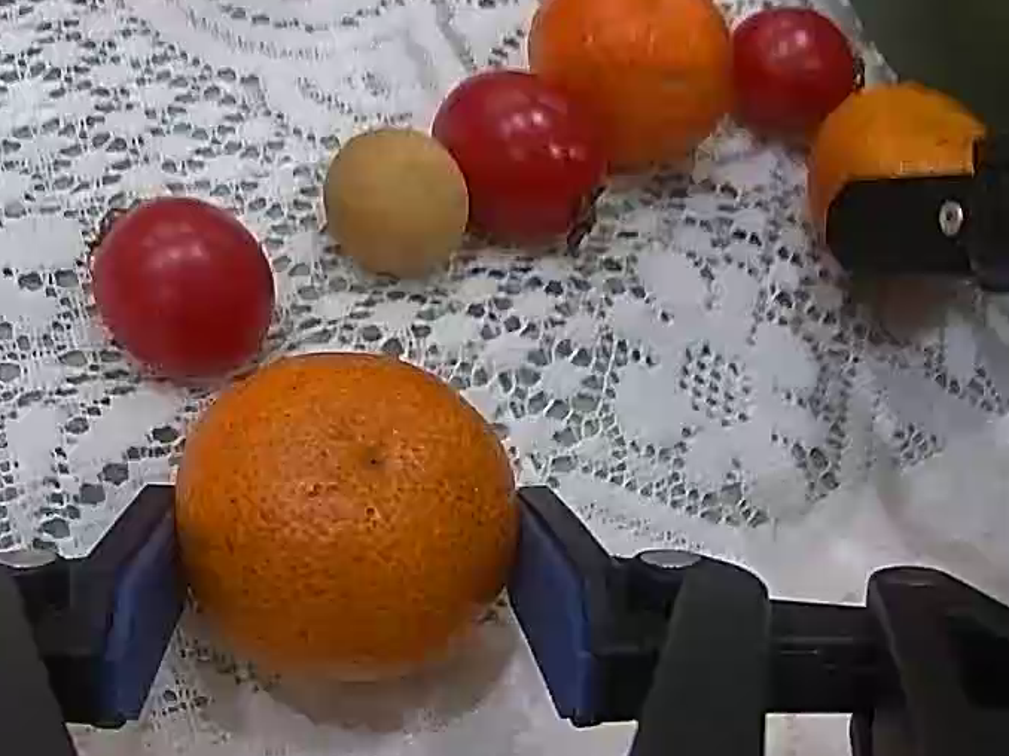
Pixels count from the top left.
1. Suppose someone mistakenly exchanged the positions of the red fruit at pixel <521, 139> and the large orange at pixel <348, 502>. Would the red fruit at pixel <521, 139> end up on the left or right of the large orange at pixel <348, 502> from this camera's view? Return JSON.
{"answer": "left"}
2. If the robot exchanged the positions of the large orange at pixel <348, 502> and the red fruit at pixel <521, 139>, would the large orange at pixel <348, 502> appear on the left or right of the red fruit at pixel <521, 139>? Return JSON.
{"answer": "right"}
